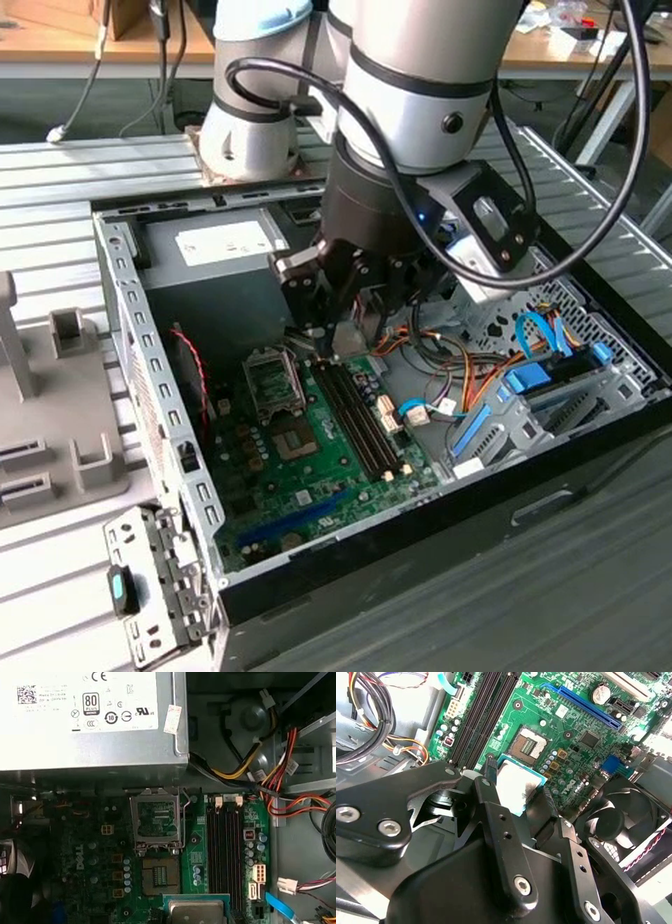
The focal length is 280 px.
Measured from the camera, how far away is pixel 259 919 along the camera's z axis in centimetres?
28.2

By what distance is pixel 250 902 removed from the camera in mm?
285

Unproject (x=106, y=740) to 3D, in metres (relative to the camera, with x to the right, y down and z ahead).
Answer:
(-0.033, -0.031, 0.151)

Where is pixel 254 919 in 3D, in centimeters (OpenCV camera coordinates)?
(9.3, 13.1, 28.2)

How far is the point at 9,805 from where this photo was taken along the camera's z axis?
24.8cm

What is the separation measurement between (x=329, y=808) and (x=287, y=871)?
0.321ft

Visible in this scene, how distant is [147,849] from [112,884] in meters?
0.053

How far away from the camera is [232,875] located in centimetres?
28.1

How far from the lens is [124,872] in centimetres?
28.6

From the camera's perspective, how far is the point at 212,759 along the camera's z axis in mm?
302

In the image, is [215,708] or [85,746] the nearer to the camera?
[85,746]

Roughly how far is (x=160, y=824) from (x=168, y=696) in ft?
0.529

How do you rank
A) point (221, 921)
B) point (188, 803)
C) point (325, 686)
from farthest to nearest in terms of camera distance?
point (188, 803) > point (325, 686) > point (221, 921)

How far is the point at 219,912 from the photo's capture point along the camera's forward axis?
148 millimetres

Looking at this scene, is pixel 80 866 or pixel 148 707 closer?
pixel 148 707

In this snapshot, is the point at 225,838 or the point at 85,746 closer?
the point at 85,746

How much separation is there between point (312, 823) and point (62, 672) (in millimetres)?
278

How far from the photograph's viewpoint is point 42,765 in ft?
0.496

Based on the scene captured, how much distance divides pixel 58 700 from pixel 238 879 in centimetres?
23.2

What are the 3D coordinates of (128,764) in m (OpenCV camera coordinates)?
(-0.021, -0.018, 0.150)

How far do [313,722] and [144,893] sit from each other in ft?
0.746

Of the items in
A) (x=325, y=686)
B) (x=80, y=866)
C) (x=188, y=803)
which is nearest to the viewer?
(x=325, y=686)

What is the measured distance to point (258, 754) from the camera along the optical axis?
0.302 meters
